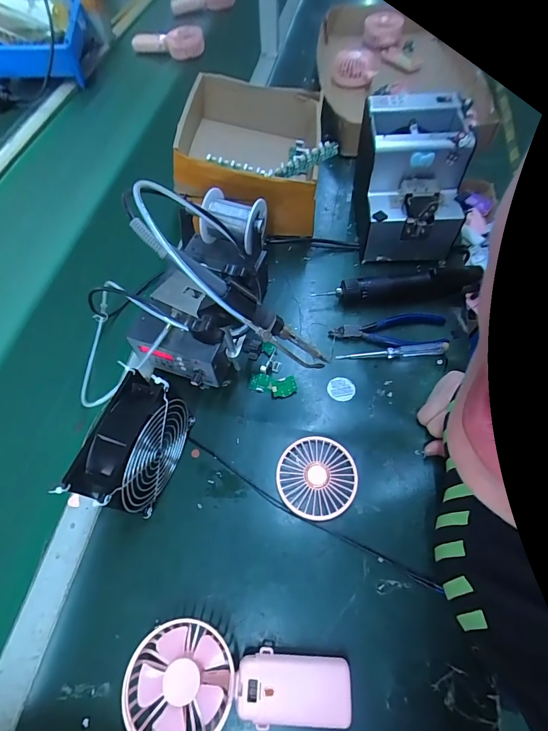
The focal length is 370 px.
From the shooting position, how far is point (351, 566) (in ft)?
1.210

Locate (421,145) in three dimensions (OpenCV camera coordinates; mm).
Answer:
(187, -277, 462)

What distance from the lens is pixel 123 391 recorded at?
346 mm

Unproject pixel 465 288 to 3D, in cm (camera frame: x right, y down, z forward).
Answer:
(26.2, -10.6, 49.9)

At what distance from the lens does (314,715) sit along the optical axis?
0.974 feet

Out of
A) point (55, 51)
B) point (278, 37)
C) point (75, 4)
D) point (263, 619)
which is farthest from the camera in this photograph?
point (278, 37)

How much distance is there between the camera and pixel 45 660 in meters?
0.337

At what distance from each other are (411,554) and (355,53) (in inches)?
38.82

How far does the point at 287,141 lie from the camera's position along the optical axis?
2.264ft

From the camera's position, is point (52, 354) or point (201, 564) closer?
point (201, 564)

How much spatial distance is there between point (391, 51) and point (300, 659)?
1.146m

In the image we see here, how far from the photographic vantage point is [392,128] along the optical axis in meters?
0.521

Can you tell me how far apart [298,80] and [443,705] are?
1.449 metres

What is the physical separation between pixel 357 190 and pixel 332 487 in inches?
19.79

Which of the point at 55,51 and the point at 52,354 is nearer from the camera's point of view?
the point at 52,354

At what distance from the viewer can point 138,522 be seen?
1.282 ft

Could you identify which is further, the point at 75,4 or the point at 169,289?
the point at 75,4

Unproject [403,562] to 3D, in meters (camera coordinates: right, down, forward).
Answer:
(0.130, 0.198, 0.367)

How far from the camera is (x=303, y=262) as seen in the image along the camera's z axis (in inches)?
22.33

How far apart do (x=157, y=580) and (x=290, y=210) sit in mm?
515

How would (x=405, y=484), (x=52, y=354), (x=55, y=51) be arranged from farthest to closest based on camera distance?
(x=55, y=51), (x=52, y=354), (x=405, y=484)

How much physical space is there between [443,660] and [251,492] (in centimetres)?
23.0

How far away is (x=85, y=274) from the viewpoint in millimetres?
655
